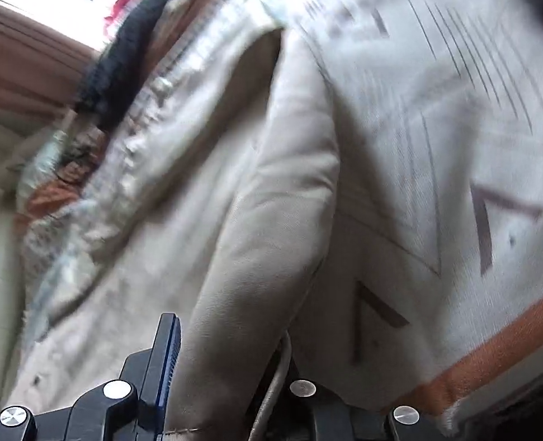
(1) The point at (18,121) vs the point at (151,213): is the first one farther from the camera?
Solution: yep
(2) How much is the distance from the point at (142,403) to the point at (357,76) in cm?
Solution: The distance is about 23.9 centimeters.
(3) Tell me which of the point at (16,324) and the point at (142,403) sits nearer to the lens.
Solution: It looks like the point at (142,403) is nearer.
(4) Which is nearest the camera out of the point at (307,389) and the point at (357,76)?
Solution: The point at (307,389) is nearer.
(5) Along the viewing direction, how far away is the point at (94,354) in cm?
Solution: Its depth is about 35.9 centimeters.
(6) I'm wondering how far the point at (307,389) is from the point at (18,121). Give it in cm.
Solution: approx 211.6 centimeters
